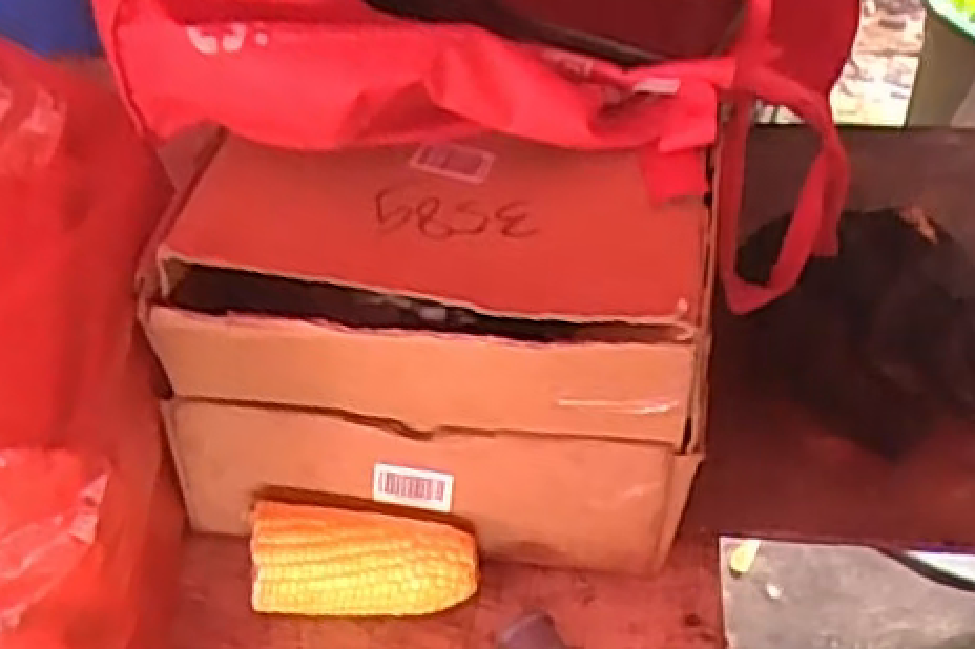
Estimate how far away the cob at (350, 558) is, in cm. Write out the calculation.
Endpoints: (249, 555), (478, 571)
Physical size ≈ 12.1 cm
Size in the image = √((478 − 249)² + (571 − 555)²) = 230 px
Focal length ≈ 1210 px
Distance from the camera = focal length × physical size / size in the image = 1210 × 12.1 / 230 = 63.7 cm
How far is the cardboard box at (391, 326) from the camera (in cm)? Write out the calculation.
Endpoints: (144, 330), (708, 330)
Physical size ≈ 30.8 cm
Size in the image = 708 − 144 = 564 px
Distance from the camera = focal length × physical size / size in the image = 1210 × 30.8 / 564 = 66.1 cm
